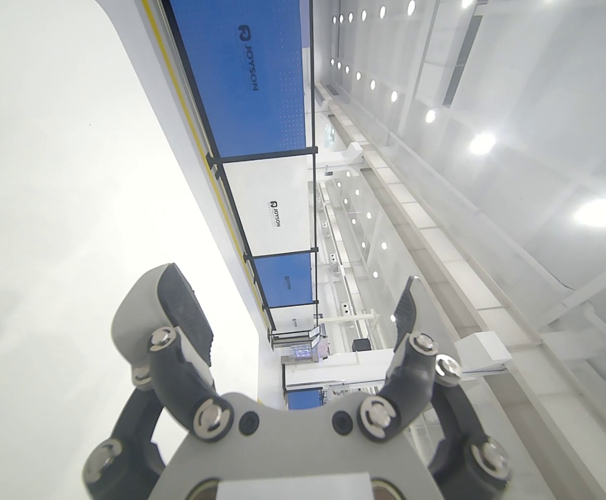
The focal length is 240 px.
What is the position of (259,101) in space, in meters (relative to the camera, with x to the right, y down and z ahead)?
(-0.359, -1.215, 1.882)

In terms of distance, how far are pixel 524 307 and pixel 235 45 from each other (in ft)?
13.498

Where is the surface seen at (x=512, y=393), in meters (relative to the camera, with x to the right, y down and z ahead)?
(2.557, 1.737, 2.656)

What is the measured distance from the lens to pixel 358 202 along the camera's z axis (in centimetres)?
589.6

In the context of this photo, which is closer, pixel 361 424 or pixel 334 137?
pixel 361 424

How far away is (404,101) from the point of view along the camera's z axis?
4.538 meters

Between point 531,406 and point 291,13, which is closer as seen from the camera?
point 291,13

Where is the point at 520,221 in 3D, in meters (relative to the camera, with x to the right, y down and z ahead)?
(2.641, -0.348, 2.808)

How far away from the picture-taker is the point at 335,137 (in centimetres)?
632.5

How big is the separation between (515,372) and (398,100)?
489.8cm

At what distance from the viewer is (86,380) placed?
196mm

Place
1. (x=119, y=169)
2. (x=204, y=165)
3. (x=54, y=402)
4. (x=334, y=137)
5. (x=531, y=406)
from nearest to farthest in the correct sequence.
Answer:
(x=54, y=402) < (x=119, y=169) < (x=204, y=165) < (x=531, y=406) < (x=334, y=137)

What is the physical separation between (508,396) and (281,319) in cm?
312.5

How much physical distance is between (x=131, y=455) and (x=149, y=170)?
0.387m

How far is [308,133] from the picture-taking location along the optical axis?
205.1cm

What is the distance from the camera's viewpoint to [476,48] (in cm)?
308.9

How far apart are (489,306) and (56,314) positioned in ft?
13.059

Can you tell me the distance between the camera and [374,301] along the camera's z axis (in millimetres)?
5072

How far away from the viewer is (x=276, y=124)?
6.532 feet

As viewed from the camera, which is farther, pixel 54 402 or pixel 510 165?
pixel 510 165

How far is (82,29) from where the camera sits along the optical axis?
0.230 metres

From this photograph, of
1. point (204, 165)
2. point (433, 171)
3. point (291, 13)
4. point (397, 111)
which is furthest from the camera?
point (397, 111)

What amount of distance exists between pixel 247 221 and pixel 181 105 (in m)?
1.166
